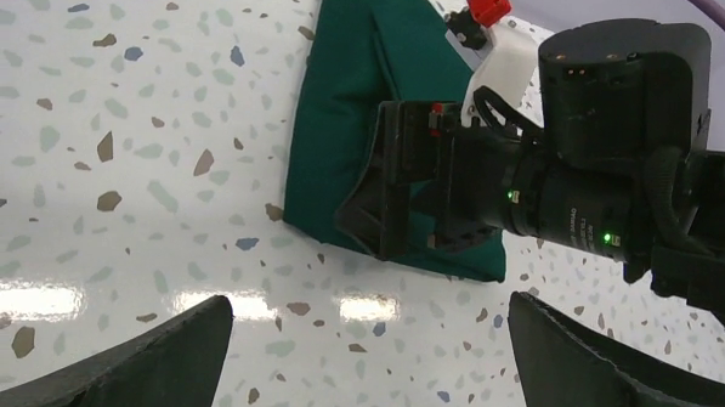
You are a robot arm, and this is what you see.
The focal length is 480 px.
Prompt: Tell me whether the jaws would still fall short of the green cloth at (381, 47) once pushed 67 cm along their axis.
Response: no

